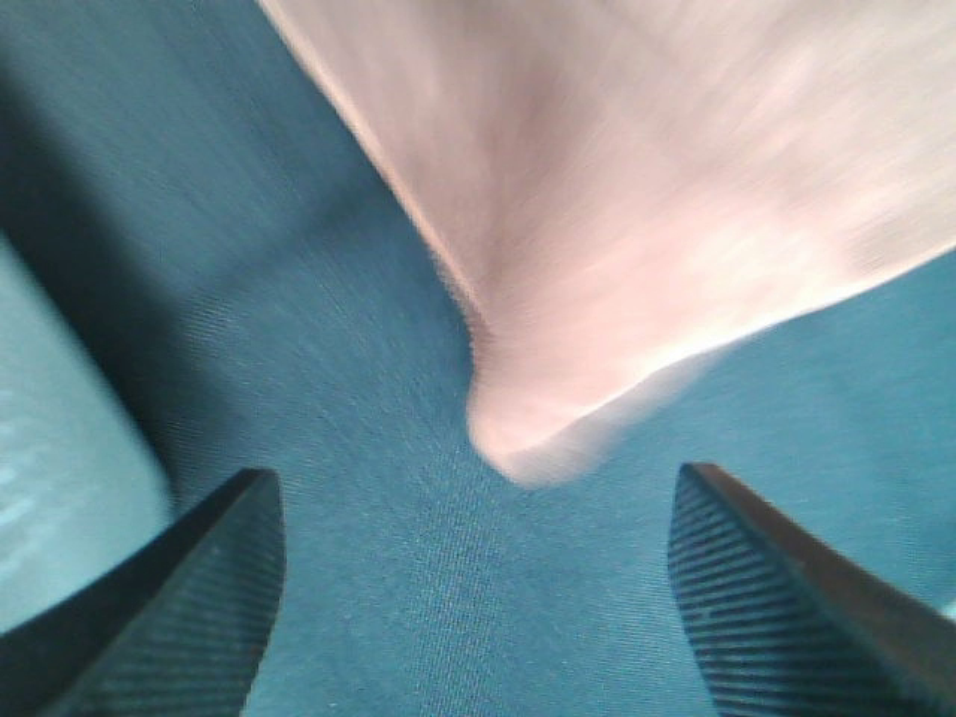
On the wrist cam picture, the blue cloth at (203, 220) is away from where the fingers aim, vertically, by 1.0 centimeters up.
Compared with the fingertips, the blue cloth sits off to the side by 10.1 centimeters left.
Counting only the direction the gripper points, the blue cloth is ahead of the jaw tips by 17.7 centimeters.
